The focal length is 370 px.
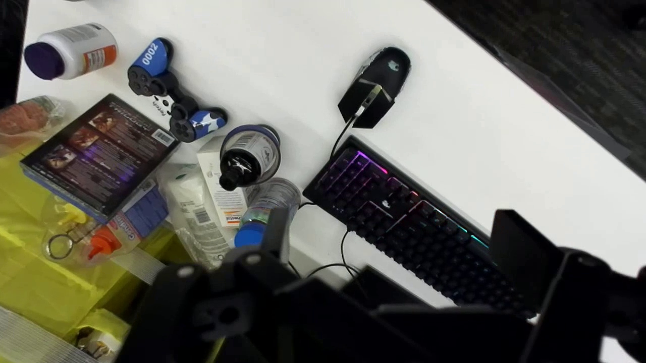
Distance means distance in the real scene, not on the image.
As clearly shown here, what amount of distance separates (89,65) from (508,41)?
3.853 feet

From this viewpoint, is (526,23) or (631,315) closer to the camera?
(631,315)

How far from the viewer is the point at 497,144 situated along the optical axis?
0.520m

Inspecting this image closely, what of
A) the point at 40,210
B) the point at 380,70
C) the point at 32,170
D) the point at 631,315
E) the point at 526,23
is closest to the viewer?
the point at 631,315

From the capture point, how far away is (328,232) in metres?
0.672

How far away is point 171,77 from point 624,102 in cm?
138.9

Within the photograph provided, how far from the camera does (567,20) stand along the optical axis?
1125 mm

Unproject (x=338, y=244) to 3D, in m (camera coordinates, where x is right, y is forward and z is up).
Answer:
(0.028, 0.683, -0.116)

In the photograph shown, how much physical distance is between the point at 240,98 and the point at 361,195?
24.0 cm

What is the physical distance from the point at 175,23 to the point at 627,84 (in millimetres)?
1357

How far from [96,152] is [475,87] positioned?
0.545 m

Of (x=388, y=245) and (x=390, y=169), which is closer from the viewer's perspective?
(x=390, y=169)

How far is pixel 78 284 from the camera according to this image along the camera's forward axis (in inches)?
22.74

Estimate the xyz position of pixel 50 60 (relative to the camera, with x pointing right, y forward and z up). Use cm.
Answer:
(-34.9, 47.4, 15.5)

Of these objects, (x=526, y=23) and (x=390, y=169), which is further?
(x=526, y=23)

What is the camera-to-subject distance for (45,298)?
0.544m

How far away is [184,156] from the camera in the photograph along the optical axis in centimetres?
64.1

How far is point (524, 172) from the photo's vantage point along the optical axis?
0.534 m

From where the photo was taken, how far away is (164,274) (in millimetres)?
104

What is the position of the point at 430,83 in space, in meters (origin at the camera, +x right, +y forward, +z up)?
(0.143, 0.495, 0.131)

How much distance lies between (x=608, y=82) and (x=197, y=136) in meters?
1.301

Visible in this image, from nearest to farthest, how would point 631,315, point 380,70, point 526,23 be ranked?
1. point 631,315
2. point 380,70
3. point 526,23

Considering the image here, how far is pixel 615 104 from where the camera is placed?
4.021ft
